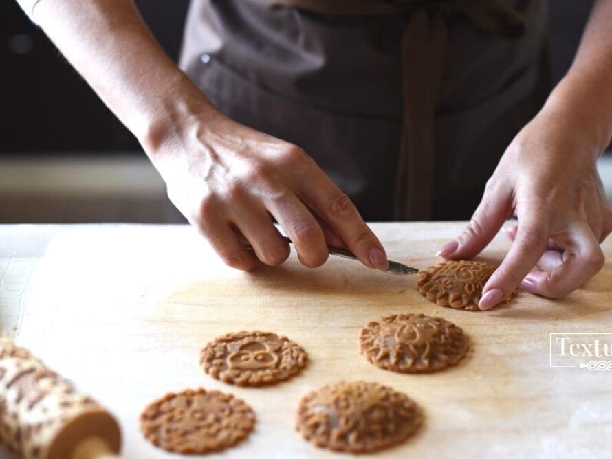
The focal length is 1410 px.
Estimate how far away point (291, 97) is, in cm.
115.7
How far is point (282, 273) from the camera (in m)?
0.999
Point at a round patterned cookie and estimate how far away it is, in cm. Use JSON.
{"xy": [357, 416], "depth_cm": 81.9}
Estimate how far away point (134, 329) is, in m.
0.916
